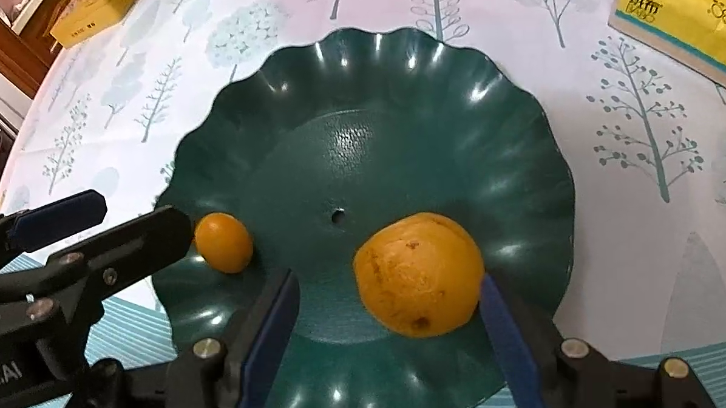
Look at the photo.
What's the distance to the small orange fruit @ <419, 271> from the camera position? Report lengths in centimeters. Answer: 13.7 centimeters
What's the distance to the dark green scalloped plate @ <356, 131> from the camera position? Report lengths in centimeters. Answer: 22.1 centimeters
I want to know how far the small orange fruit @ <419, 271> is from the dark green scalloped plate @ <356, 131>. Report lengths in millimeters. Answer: 110 millimeters
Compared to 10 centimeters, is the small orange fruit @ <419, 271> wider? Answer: no
